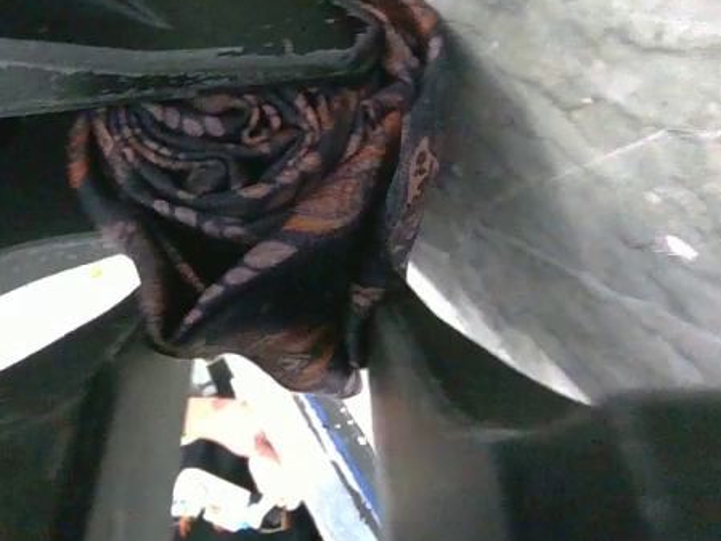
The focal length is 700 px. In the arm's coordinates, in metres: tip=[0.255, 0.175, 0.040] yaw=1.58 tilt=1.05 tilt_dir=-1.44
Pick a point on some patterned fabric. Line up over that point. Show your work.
Patterned fabric: pixel (254, 188)
Where the gripper would land: (407, 206)
Error right in the image ≈ 0.005 m (measured parallel to the ground, though from here the point appears left of the landing spot)
Error up in the image ≈ 0.044 m
Image right, in the arm's axes = (cos(yaw), sin(yaw)) = (cos(1.58), sin(1.58)) = (-0.009, 1.000)
Image up, in the arm's axes = (-sin(yaw), cos(yaw)) = (-1.000, -0.009)
Move = error right × image right + error up × image up = 0.005 × (-0.009, 1.000) + 0.044 × (-1.000, -0.009) = (-0.044, 0.005) m
Target = tip + move = (0.255, 0.175) + (-0.044, 0.005) = (0.211, 0.180) m
Distance to move = √((-0.044)² + 0.005²) = 0.044 m
Lined up to begin with (within 0.02 m)? 0.044 ≥ 0.02, so no
